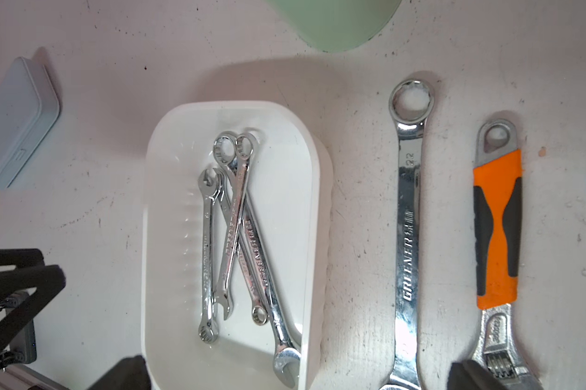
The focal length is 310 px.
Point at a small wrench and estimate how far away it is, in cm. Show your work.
Position in the image: (209, 183)
Edge pixels: (209, 168), (209, 342)
Span in the image = 342 - 168 = 174 px
Real span ≈ 17.2 cm
Distance from the camera = focal length × real span / span in the image = 310 × 17.2 / 174 = 30.6 cm
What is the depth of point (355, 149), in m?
0.264
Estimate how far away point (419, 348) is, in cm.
24.9
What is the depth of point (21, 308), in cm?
19.8
